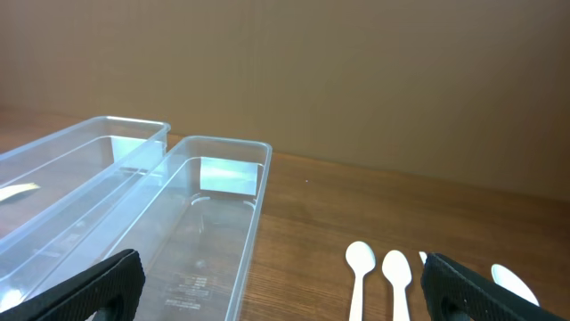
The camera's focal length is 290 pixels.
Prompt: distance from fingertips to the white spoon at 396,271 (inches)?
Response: ~11.7 in.

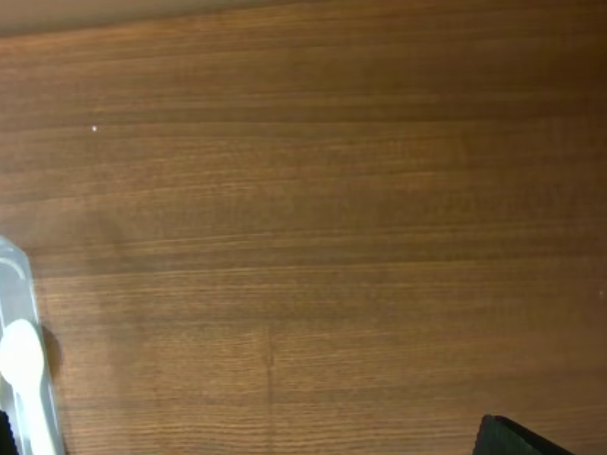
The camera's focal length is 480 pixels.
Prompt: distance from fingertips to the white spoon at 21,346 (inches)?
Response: ~12.1 in.

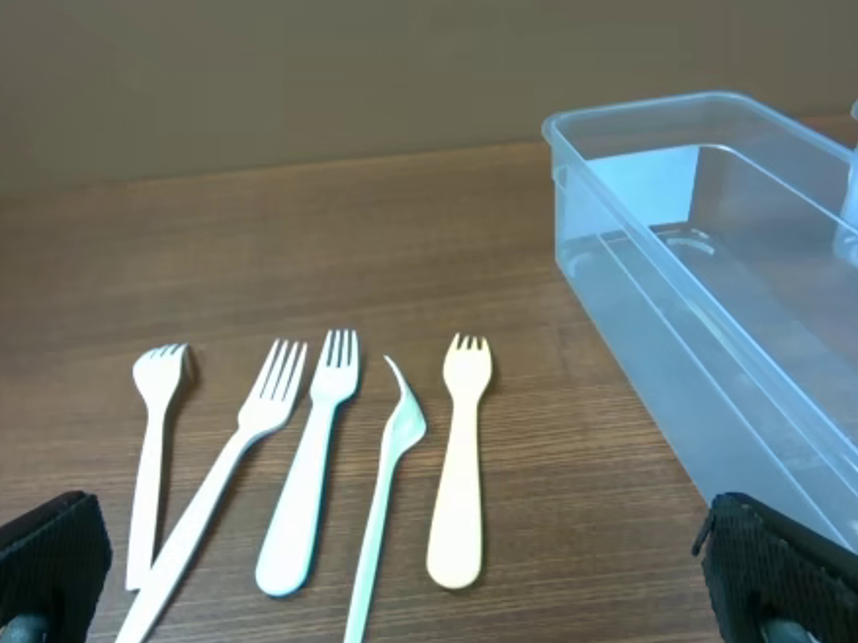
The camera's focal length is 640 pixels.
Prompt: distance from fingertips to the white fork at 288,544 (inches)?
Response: ~7.8 in.

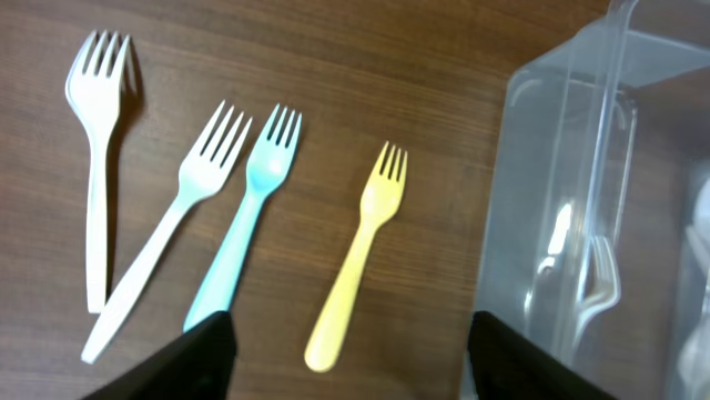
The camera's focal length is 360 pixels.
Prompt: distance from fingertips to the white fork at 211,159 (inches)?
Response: ~6.6 in.

